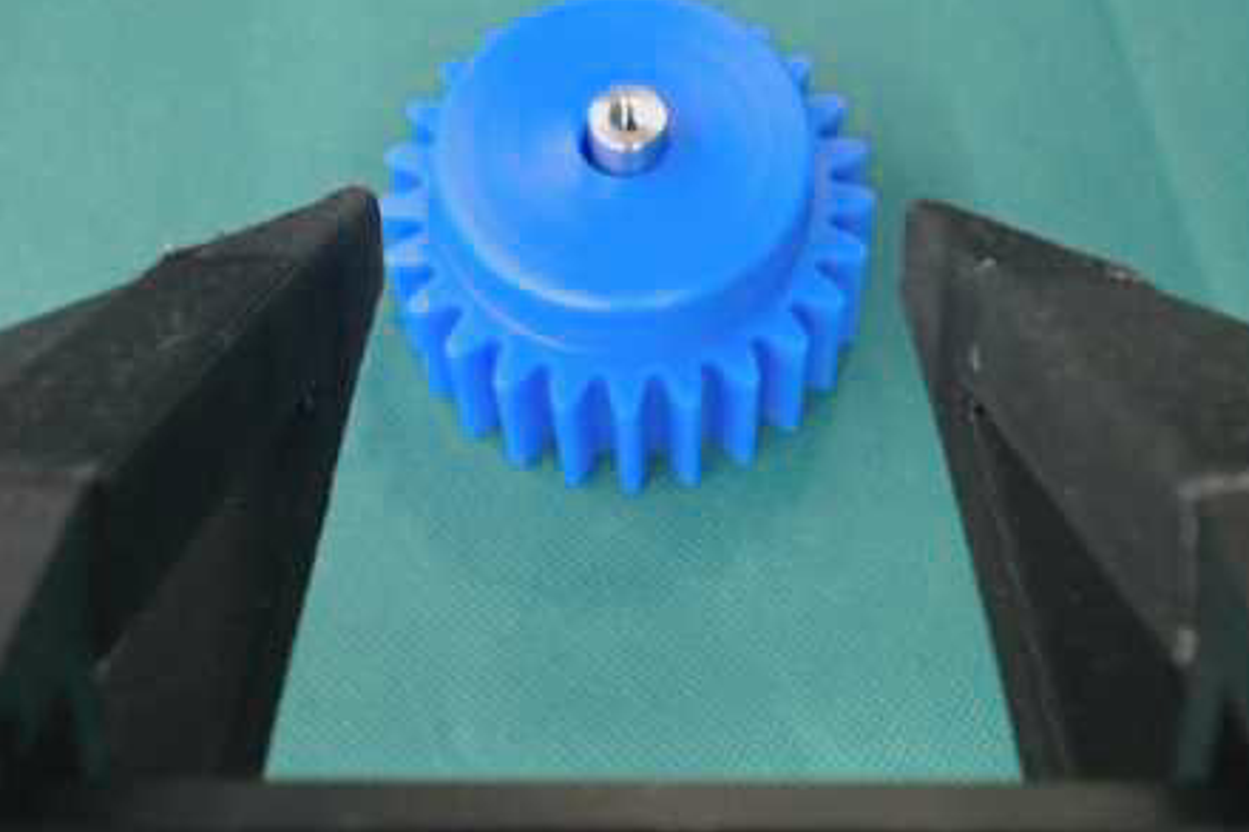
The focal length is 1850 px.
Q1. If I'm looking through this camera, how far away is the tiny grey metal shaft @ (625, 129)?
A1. 11.1 in

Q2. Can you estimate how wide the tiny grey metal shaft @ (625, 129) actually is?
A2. 0.5 in

